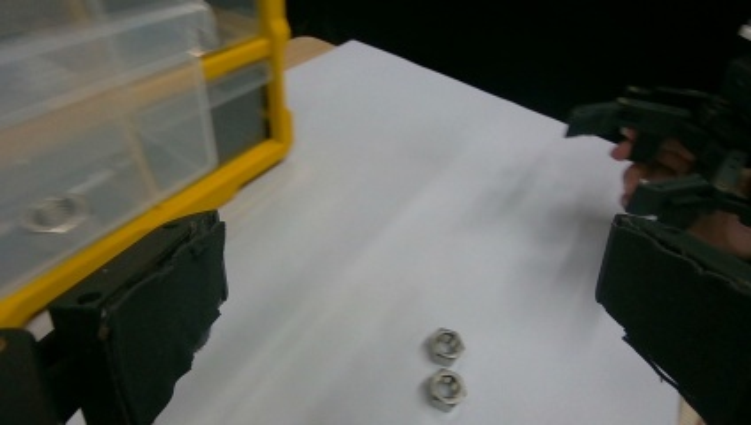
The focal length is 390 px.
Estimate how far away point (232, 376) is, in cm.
23.5
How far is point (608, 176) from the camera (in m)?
0.422
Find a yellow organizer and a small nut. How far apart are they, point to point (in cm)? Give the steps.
Yellow organizer: at (248, 57), depth ~ 28.6 cm
Small nut: at (447, 390), depth ~ 24.4 cm
Difference across the image ~ 26.9 cm
Depth difference = 28.6 - 24.4 = 4.2 cm
Total distance = sqrt(difference across the image**2 + depth difference**2) = sqrt(26.9**2 + 4.2**2) = 27.2 cm
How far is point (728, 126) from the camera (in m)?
0.257
